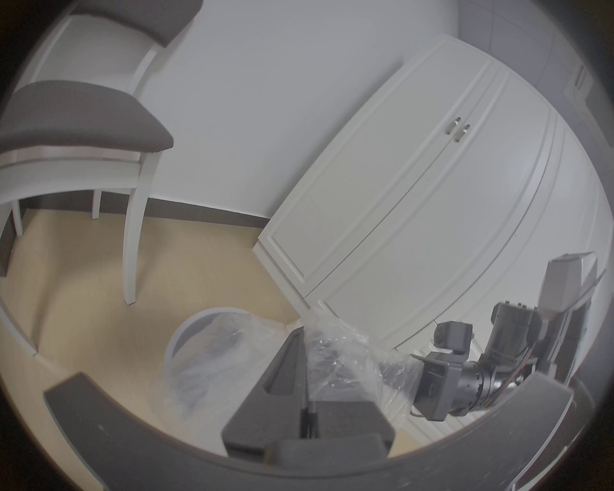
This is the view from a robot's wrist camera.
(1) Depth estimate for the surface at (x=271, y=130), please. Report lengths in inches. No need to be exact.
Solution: About 26 in from the camera.
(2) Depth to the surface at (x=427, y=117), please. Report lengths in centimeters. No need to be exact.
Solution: I'd say 47 cm.
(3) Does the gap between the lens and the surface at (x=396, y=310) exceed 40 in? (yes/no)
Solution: no
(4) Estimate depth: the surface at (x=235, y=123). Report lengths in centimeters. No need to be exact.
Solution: 52 cm or so.
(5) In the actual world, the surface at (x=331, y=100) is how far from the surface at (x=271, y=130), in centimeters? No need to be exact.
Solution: Best guess: 37 cm.
